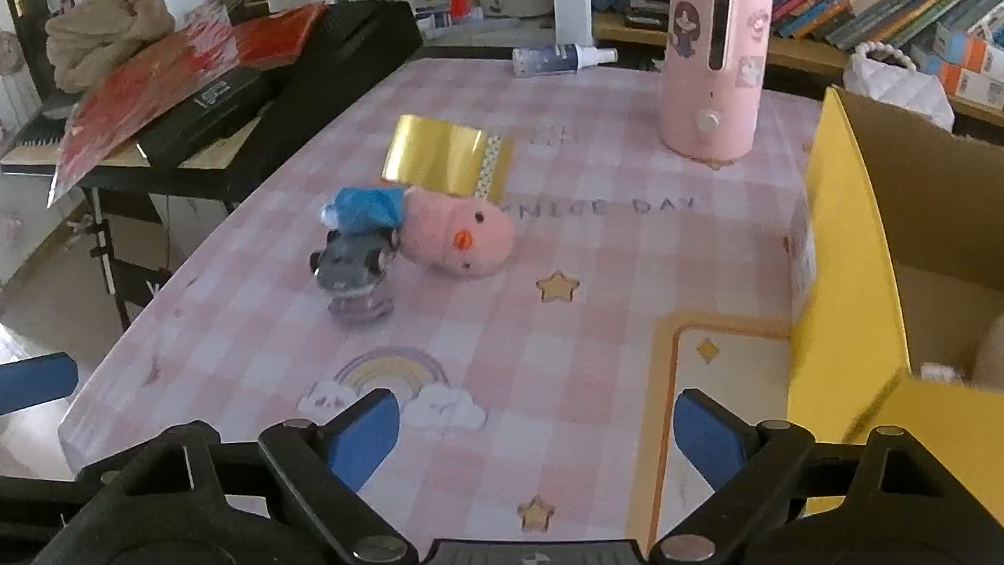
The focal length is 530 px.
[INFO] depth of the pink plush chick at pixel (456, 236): 30 centimetres
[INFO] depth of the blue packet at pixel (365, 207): 29 centimetres
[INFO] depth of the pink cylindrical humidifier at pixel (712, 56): 35 centimetres
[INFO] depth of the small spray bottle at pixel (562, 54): 55 centimetres
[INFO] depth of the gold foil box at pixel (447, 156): 31 centimetres
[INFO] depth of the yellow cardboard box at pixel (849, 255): 20 centimetres
